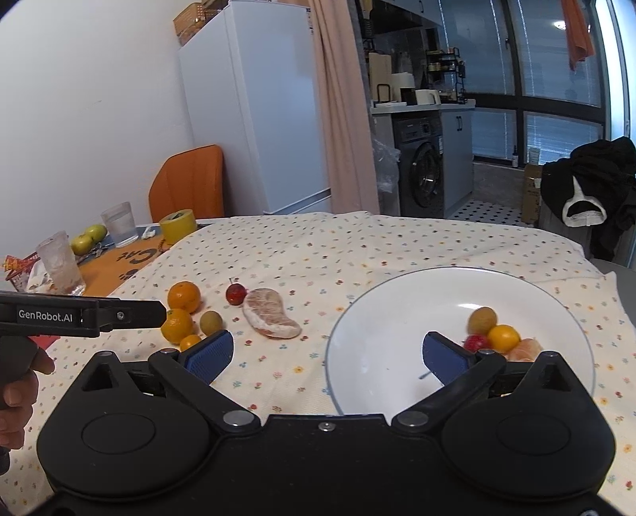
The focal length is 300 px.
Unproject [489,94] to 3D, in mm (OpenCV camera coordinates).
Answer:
(1424, -1480, 2009)

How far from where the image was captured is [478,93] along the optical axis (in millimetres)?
2079

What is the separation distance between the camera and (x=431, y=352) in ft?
0.378

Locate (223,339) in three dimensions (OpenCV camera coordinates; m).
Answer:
(-0.042, 0.031, 0.113)

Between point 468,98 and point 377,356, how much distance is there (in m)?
2.776

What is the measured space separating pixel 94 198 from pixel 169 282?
1.025 metres

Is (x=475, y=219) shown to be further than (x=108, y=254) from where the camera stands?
Yes

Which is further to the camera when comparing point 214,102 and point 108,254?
point 214,102

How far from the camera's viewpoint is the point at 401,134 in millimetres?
1509

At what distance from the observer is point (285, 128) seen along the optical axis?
102.8 cm

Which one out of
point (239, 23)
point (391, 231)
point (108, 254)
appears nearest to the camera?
point (391, 231)

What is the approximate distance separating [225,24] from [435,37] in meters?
2.276

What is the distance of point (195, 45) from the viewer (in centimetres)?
91.8

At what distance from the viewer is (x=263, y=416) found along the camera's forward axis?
0.200m

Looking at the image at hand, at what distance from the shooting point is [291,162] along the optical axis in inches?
43.24

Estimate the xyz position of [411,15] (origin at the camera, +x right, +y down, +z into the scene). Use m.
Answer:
(0.606, -1.782, 1.510)

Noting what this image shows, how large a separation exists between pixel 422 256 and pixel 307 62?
3.407ft

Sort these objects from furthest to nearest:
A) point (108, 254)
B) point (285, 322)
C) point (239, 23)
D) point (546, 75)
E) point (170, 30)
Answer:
point (546, 75) → point (170, 30) → point (239, 23) → point (108, 254) → point (285, 322)

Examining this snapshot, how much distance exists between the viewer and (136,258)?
53.8 cm

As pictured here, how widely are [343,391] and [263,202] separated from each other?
980 mm

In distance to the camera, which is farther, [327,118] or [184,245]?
[327,118]

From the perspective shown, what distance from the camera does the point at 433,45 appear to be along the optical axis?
6.868 ft

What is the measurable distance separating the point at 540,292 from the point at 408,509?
0.832 feet
